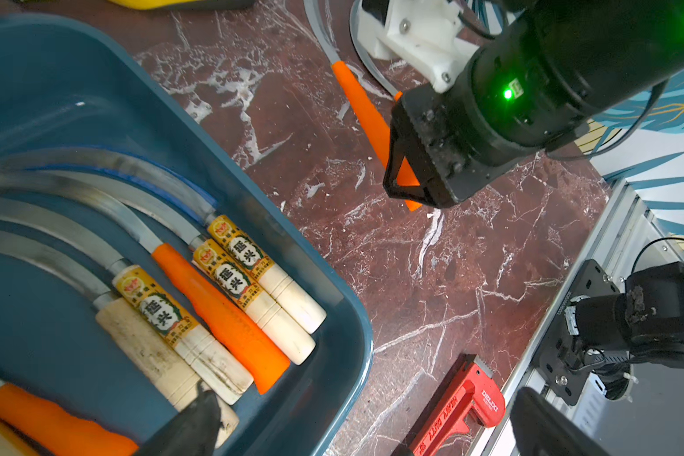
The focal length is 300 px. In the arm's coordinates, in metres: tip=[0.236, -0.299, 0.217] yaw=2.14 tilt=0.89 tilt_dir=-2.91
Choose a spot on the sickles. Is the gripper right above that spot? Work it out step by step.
Sickles: at (218, 307)
Spot straight below the gripper: (286, 369)
Error right in the picture ≈ -0.059 m
Error up in the picture ≈ 0.046 m
Picture right, in the arm's axes = (cos(yaw), sin(yaw)) = (cos(2.14), sin(2.14)) = (-0.539, 0.842)
Picture up, in the arm's axes = (-sin(yaw), cos(yaw)) = (-0.842, -0.539)
Move = error right × picture right + error up × picture up = -0.059 × (-0.539, 0.842) + 0.046 × (-0.842, -0.539) = (-0.007, -0.074) m
Goal = tip + move = (0.236, -0.299) + (-0.007, -0.074) = (0.229, -0.373) m
Distance to move = √((-0.007)² + (-0.074)²) = 0.074 m
Lined up (within 0.02 m)? 0.074 ≥ 0.02, so no
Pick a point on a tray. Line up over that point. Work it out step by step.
Tray: at (56, 74)
Spot straight below the gripper: (286, 369)
Error right in the picture ≈ -0.201 m
Error up in the picture ≈ 0.211 m
Picture right, in the arm's axes = (cos(yaw), sin(yaw)) = (cos(2.14), sin(2.14)) = (-0.539, 0.842)
Picture up, in the arm's axes = (-sin(yaw), cos(yaw)) = (-0.842, -0.539)
Move = error right × picture right + error up × picture up = -0.201 × (-0.539, 0.842) + 0.211 × (-0.842, -0.539) = (-0.069, -0.283) m
Goal = tip + move = (0.236, -0.299) + (-0.069, -0.283) = (0.167, -0.582) m
Distance to move = √((-0.069)² + (-0.283)²) = 0.291 m
Lined up before the move (within 0.02 m)? 0.291 ≥ 0.02, so no
